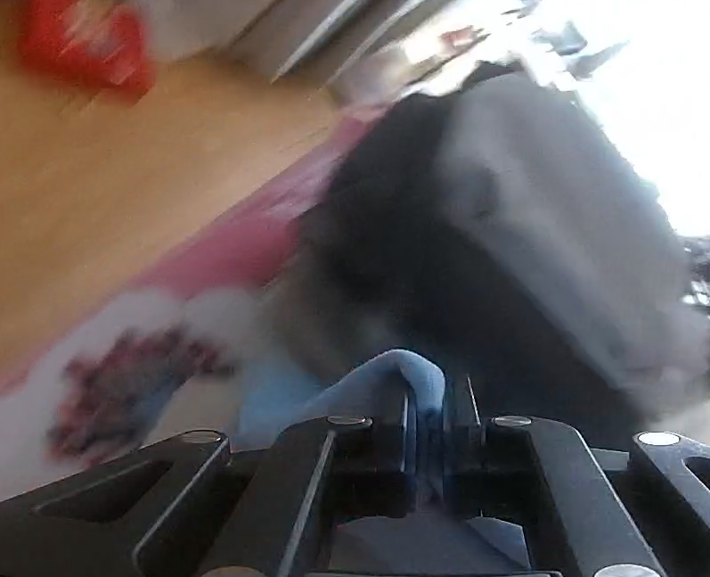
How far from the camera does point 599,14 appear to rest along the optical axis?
6.363ft

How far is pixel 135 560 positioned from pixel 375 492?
3.9cm

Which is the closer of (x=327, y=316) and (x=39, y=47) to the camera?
(x=327, y=316)

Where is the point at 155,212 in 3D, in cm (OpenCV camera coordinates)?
(-33.5, -12.1, 108.3)

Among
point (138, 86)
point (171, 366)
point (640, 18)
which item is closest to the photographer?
point (171, 366)

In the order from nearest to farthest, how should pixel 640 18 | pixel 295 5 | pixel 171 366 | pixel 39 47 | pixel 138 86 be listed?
pixel 171 366 < pixel 39 47 < pixel 138 86 < pixel 295 5 < pixel 640 18

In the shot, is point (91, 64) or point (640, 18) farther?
point (640, 18)

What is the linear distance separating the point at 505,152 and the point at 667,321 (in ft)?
0.542

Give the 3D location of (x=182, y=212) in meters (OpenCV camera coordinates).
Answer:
(-0.300, -0.126, 1.127)

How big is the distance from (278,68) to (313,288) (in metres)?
1.104

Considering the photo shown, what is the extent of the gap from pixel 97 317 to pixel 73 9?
34.06 inches

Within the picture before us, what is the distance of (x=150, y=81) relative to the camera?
1.126 m

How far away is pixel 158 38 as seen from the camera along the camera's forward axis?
1228 millimetres

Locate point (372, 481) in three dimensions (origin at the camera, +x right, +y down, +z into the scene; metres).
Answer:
(0.002, 0.028, 0.096)

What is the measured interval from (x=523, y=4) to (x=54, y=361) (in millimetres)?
1816

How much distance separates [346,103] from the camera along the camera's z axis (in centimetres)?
170.2

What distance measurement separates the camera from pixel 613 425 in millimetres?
410

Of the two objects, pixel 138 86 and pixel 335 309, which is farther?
pixel 138 86

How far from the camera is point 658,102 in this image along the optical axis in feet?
7.969

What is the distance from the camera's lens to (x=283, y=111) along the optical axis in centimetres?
147.4

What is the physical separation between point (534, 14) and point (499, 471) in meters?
1.980

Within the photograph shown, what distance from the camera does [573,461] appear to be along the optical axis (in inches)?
3.46

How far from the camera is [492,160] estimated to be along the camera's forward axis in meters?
0.383
